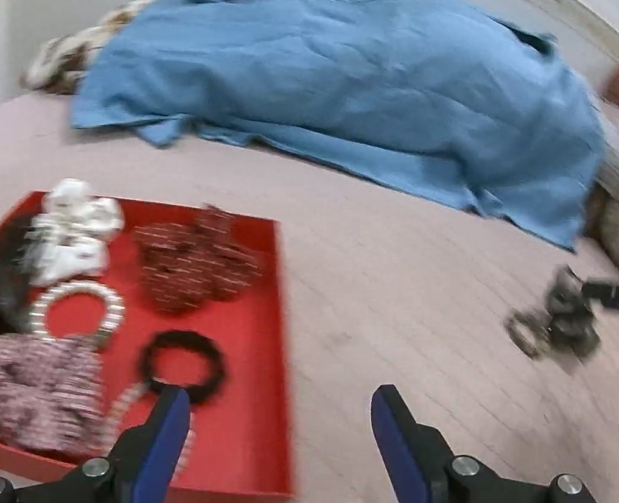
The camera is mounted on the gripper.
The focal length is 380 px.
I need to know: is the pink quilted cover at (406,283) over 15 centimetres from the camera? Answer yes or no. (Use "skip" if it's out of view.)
Yes

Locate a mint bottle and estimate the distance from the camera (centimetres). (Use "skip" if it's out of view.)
skip

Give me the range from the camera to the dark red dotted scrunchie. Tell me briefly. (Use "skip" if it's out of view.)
I'd say 24.8 centimetres.

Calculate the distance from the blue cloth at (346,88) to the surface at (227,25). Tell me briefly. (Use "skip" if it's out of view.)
I'd say 26.9 centimetres.

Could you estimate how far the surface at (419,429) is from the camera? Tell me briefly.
Maybe 8.4 centimetres.

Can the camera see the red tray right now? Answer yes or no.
Yes

